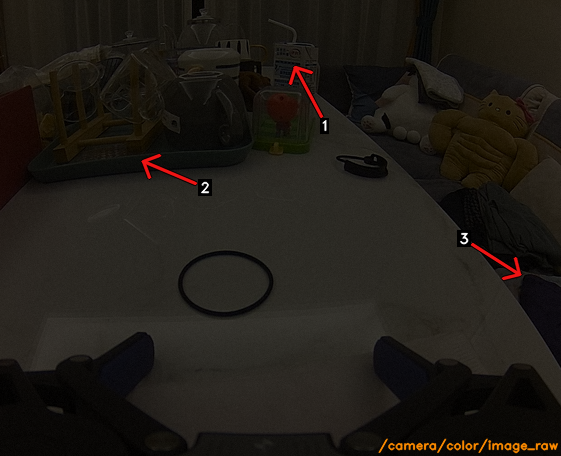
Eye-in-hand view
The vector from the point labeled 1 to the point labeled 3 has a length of 25.7 in.
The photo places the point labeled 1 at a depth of 17.3 in.
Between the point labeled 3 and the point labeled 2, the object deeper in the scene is the point labeled 3.
